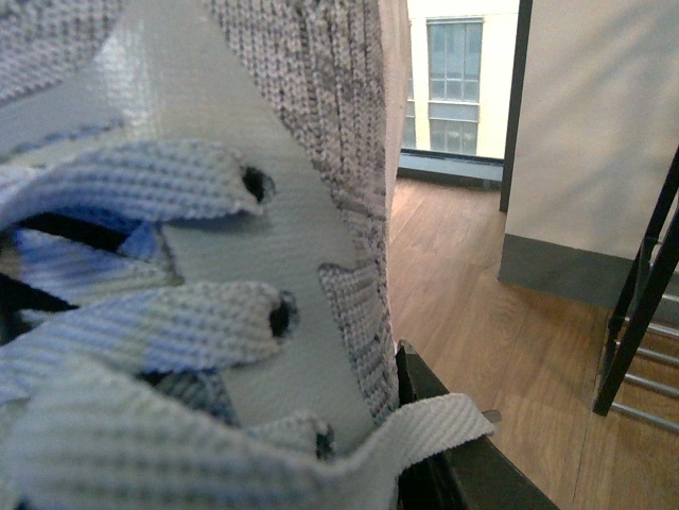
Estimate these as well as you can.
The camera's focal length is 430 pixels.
Input: How much distance separates the camera from the sneaker located at column 319, row 128 (cm)?
Output: 6.6 cm
Input: Estimate the real-world distance between pixel column 226, row 387 and the sneaker located at column 319, row 128. Report lengths in cm.
Output: 4.1 cm
Input: Pixel column 544, row 354 is further than pixel column 574, row 482 by how much (cm)?
Output: 15.2 cm
Input: How far is pixel column 292, row 231 from me, looking through this camera (cm)?
Output: 6.3 cm
